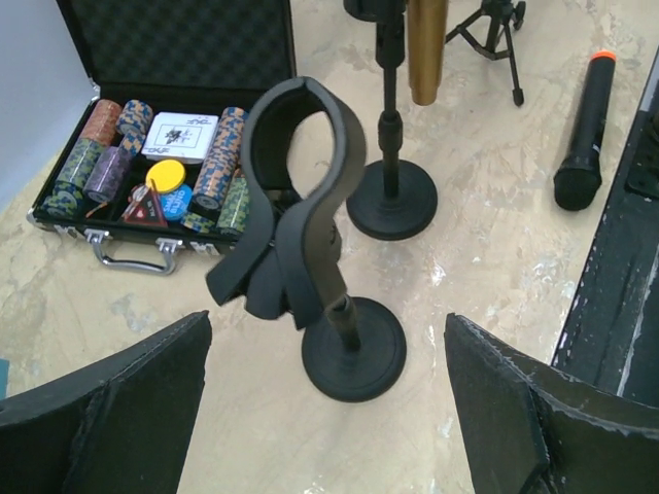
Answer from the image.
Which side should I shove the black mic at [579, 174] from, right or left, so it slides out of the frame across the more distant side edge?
right
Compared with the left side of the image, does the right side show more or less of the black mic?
more
